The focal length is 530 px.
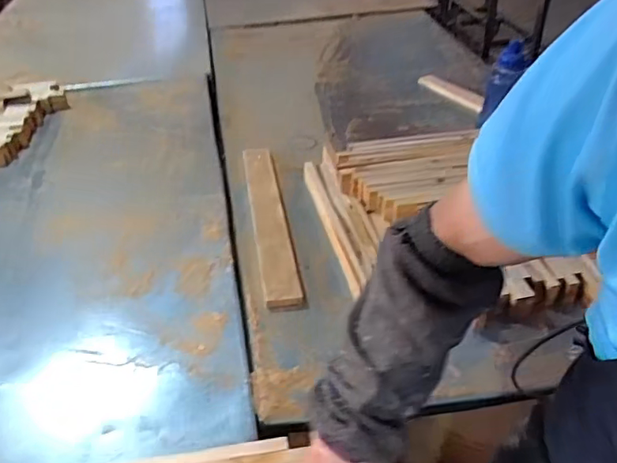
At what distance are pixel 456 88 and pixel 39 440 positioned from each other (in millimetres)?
1442

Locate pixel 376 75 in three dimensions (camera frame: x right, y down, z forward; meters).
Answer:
(0.228, -0.526, 1.817)

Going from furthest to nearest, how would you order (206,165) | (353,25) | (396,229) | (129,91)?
(353,25) > (129,91) > (206,165) > (396,229)

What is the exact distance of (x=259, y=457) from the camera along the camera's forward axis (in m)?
0.672

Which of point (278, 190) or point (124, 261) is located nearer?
point (124, 261)

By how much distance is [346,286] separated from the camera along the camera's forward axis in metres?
0.997

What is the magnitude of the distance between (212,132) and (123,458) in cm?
95.2

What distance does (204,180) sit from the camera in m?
1.275

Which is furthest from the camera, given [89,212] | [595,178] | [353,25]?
[353,25]

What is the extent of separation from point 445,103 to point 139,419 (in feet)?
4.064

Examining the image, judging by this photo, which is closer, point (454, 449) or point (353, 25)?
point (454, 449)

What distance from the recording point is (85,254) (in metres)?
1.048

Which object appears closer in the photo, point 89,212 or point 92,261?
point 92,261

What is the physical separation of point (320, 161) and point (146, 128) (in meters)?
0.532

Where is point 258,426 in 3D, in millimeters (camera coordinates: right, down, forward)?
(-73, 285, 775)

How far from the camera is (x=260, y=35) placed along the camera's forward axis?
205.0cm

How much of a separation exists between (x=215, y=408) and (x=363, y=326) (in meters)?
0.398

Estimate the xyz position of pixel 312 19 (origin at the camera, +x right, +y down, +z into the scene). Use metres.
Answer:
(0.015, -0.861, 2.169)

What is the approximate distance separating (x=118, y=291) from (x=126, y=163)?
1.586 ft

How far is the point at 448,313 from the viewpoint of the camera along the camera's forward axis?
0.459 meters

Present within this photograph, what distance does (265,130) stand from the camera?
1.639 m

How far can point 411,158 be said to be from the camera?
1.203m

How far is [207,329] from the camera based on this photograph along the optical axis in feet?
2.945
